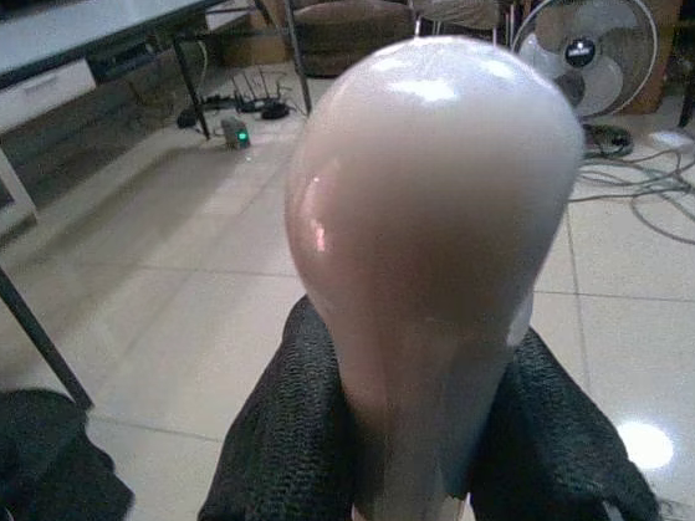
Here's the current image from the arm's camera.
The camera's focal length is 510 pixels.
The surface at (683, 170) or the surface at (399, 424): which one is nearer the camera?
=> the surface at (399, 424)
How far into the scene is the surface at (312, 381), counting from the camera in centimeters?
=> 6.7 cm
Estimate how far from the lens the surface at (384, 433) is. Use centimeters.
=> 6.3 cm
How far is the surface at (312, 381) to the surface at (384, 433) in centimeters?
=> 1.2 cm
